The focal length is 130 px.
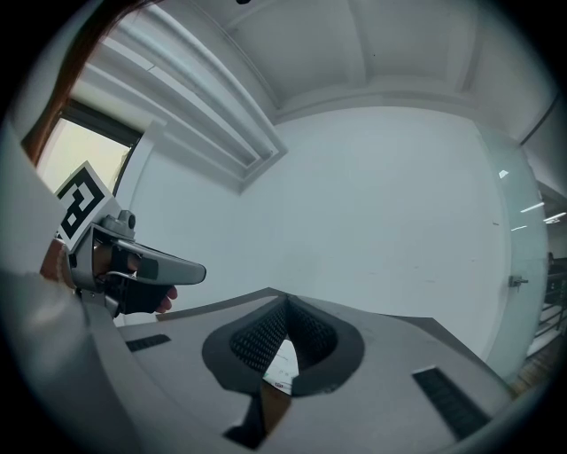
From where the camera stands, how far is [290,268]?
103.1 centimetres

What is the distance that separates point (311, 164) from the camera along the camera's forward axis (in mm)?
1131

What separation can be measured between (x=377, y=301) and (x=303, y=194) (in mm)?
969

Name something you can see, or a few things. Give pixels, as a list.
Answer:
- pack (282,363)

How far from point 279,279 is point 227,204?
91.7 centimetres

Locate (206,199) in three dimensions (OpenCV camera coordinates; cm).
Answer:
(-73.1, -26.9, 112.7)

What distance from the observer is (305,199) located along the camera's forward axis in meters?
1.093

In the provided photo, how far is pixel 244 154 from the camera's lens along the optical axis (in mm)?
1406

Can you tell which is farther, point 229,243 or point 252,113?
point 229,243

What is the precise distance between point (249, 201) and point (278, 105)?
1.751 metres

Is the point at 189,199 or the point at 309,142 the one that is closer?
the point at 189,199

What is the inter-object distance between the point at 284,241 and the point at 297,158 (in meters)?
0.810

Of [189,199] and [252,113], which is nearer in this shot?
[252,113]

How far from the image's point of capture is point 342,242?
0.897 metres

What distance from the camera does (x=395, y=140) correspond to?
822 mm

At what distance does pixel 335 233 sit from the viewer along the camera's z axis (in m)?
0.931

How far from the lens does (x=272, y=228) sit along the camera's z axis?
1177mm

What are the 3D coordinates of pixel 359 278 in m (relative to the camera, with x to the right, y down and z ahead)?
(0.490, 0.339, 0.798)
